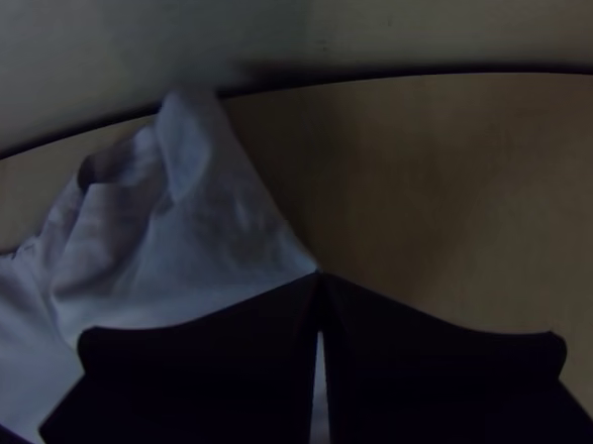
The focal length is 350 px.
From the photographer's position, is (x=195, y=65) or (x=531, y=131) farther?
(x=195, y=65)

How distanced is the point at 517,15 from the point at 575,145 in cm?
8.2

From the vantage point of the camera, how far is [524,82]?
160mm

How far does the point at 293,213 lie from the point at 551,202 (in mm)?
139

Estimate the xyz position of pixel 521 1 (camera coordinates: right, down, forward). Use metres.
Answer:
(0.113, -0.110, 0.121)

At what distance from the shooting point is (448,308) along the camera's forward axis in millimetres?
154

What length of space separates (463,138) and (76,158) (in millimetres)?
249

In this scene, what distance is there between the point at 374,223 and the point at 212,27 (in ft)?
0.424

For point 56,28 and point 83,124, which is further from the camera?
point 83,124

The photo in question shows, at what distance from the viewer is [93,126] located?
0.236m

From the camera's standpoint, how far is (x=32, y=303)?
17.3 cm

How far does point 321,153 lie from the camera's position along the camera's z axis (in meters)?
0.178

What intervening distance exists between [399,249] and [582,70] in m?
0.186

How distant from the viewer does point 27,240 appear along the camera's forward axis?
20.7 cm

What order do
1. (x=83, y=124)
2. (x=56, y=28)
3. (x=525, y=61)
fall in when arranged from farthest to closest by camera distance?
1. (x=83, y=124)
2. (x=525, y=61)
3. (x=56, y=28)

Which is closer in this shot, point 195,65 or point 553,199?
point 553,199

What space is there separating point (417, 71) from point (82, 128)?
0.255 metres

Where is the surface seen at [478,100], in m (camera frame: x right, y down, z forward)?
(0.100, -0.066, 0.164)

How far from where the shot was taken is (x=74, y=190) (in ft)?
0.562

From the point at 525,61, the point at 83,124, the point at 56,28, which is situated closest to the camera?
the point at 56,28

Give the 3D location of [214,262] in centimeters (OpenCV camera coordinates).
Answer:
(-3.6, 1.8, 14.9)

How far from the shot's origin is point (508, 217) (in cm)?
15.4

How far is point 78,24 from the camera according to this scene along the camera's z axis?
5.25 inches
